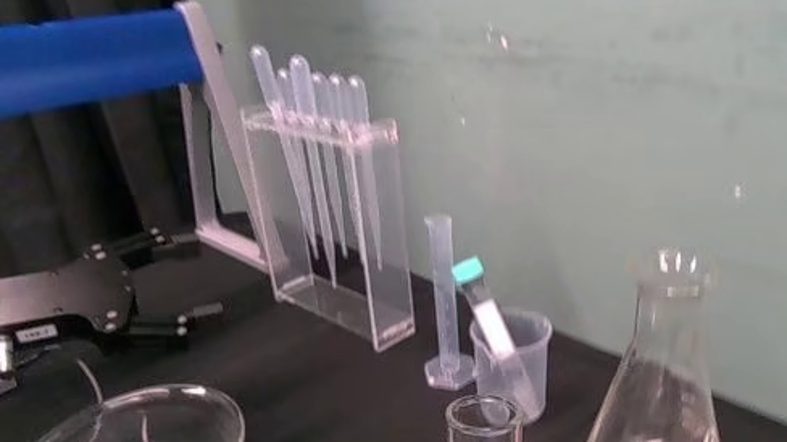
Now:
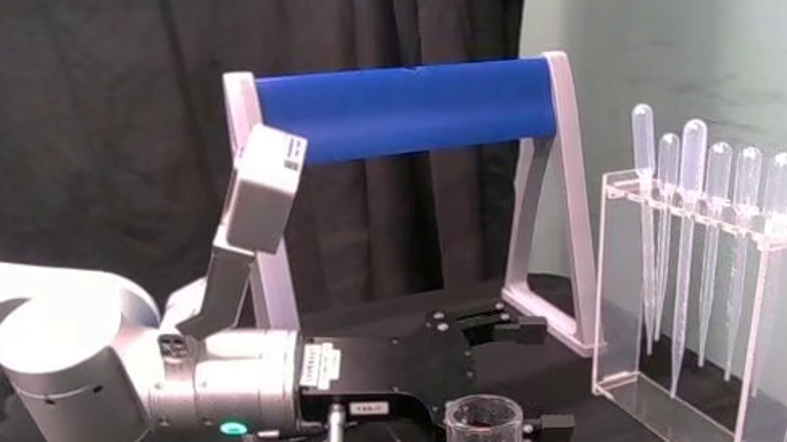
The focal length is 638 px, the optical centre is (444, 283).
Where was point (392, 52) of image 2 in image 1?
[36, 4]
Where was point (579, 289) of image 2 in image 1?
[253, 215]
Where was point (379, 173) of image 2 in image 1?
[53, 135]
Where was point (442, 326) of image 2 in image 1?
[100, 255]
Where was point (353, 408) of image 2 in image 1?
[21, 336]
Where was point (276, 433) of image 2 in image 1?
out of view
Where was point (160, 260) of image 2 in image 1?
out of view
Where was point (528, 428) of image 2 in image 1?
[181, 319]
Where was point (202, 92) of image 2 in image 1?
out of view
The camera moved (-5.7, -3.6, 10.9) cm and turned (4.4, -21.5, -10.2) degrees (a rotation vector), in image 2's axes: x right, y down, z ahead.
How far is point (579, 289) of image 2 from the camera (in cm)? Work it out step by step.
In image 1: (253, 215)
Lens distortion: small
Without the rotation = (253, 215) rotated by (-4.4, 21.5, 10.2) degrees = (507, 256)
Shift in x = 507 - 579 = -72 px
Pixels from centre = 507 - 444 = 63 px
Depth = (focal length · move right - pixels from centre · move ahead) / shift = (638 · (-5.7) - 63 · 10.9) / (-72) = (-3636.6 - 686.7) / (-72) = -4323.3 / (-72) = 60.0 cm
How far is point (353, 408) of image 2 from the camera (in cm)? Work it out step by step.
In image 1: (21, 336)
Lens distortion: small
Without the rotation = (21, 336) rotated by (-4.4, 21.5, 10.2) degrees = (300, 329)
Shift in y = 329 - 408 = -79 px
Pixels from centre = 329 - 283 = 46 px
Depth = (focal length · move down - pixels from centre · move ahead) / shift = (638 · (-3.6) - 46 · 10.9) / (-79) = (-2296.8 - 501.4) / (-79) = -2798.2 / (-79) = 35.4 cm
